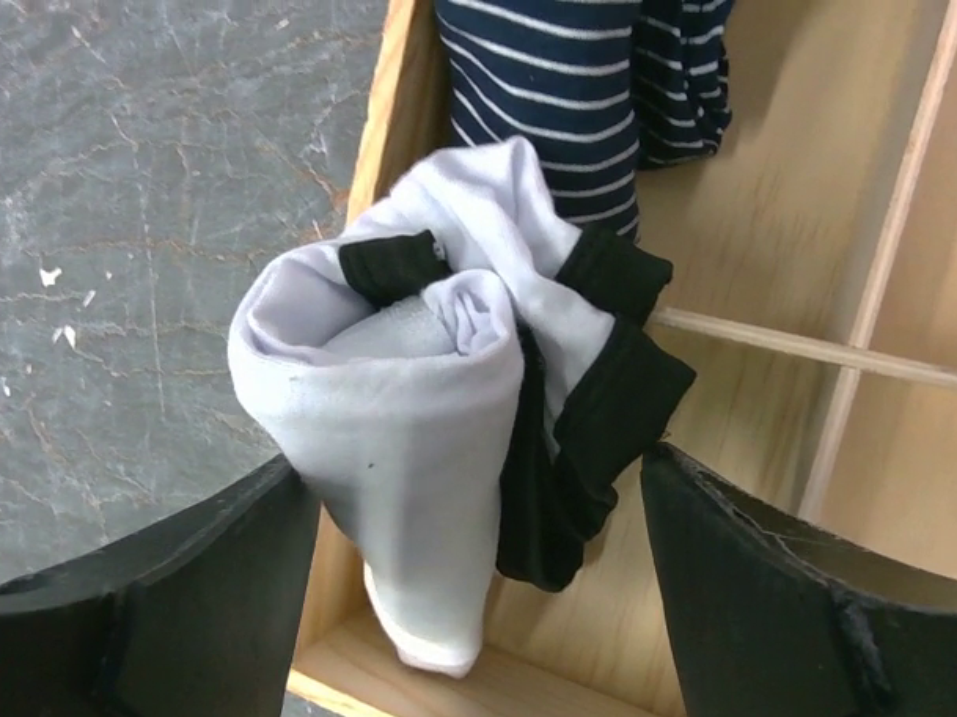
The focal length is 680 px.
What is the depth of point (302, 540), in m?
0.132
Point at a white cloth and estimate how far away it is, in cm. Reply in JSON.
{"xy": [377, 392], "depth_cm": 11.7}
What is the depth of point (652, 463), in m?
0.140
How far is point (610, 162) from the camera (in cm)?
15.0
